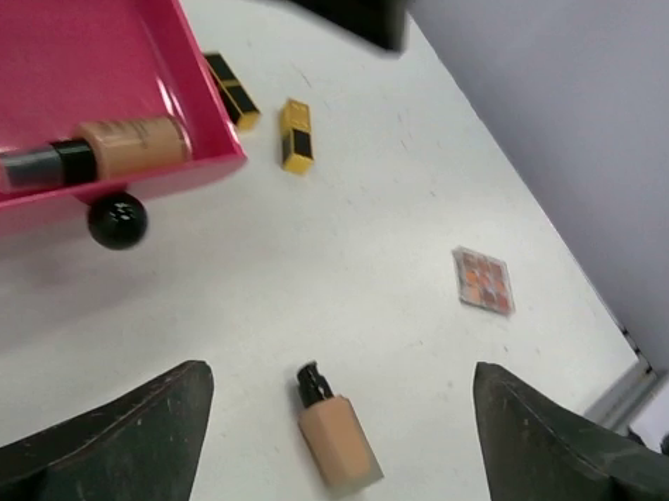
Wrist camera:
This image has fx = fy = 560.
Please work out how wide the beige pump bottle is.
4.2 centimeters
Camera distance of the eyeshadow palette?
61.3 centimeters
How much length does the beige pump bottle have?
9.9 centimeters
